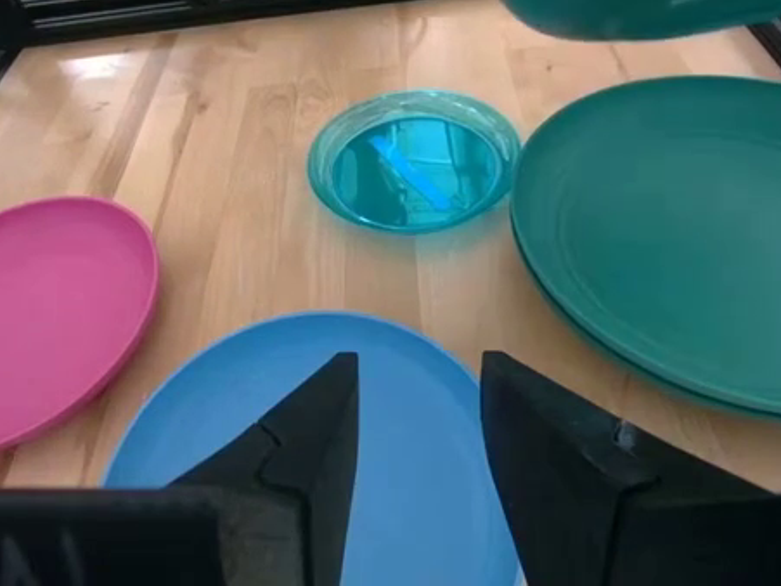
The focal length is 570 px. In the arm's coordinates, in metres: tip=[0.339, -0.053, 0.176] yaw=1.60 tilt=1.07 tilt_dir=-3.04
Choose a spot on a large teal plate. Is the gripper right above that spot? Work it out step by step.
Large teal plate: pixel (712, 201)
Spot straight below the gripper: (441, 584)
Gap right in the image ≈ 0.189 m
Gap up in the image ≈ 0.212 m
Image right, in the arm's axes = (cos(yaw), sin(yaw)) = (cos(1.60), sin(1.60)) = (-0.029, 1.000)
Image up, in the arm's axes = (-sin(yaw), cos(yaw)) = (-1.000, -0.029)
Move = gap right × image right + gap up × image up = 0.189 × (-0.029, 1.000) + 0.212 × (-1.000, -0.029) = (-0.217, 0.183) m
New position = tip + move = (0.339, -0.053) + (-0.217, 0.183) = (0.122, 0.130) m
Length of the move = √((-0.217)² + 0.183²) = 0.284 m
Lined up (within 0.02 m)? 0.284 ≥ 0.02, so no
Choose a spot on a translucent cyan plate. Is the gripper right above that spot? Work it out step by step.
Translucent cyan plate: pixel (413, 155)
Spot straight below the gripper: (441, 584)
Gap right in the image ≈ 0.002 m
Gap up in the image ≈ 0.290 m
Image right, in the arm's axes = (cos(yaw), sin(yaw)) = (cos(1.60), sin(1.60)) = (-0.029, 1.000)
Image up, in the arm's axes = (-sin(yaw), cos(yaw)) = (-1.000, -0.029)
Move = gap right × image right + gap up × image up = 0.002 × (-0.029, 1.000) + 0.290 × (-1.000, -0.029) = (-0.290, -0.006) m
New position = tip + move = (0.339, -0.053) + (-0.290, -0.006) = (0.049, -0.059) m
Length of the move = √((-0.290)² + (-0.006)²) = 0.290 m
Lined up (within 0.02 m)? 0.290 ≥ 0.02, so no
